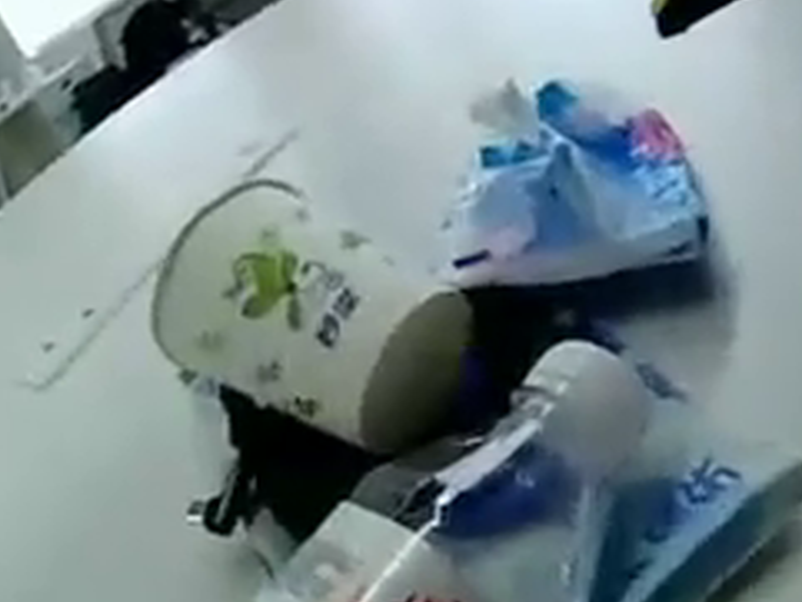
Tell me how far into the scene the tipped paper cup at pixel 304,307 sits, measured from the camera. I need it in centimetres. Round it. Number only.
19
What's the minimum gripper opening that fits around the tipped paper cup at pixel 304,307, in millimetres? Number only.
57
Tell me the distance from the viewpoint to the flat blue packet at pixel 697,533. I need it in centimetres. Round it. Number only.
15
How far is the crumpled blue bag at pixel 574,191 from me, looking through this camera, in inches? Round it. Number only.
8
